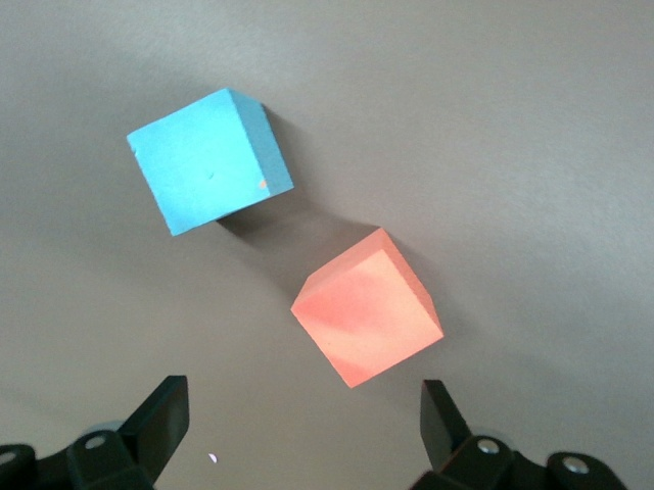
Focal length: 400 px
Is the orange block at pixel (364,306) the wrong answer to 'which is more to the right in this image, the orange block at pixel (364,306) or the light blue block at pixel (209,158)?'
Answer: no
If the image were mirrored left-to-right, which side would the orange block at pixel (364,306) be on relative to the light blue block at pixel (209,158), left or right?
Answer: left
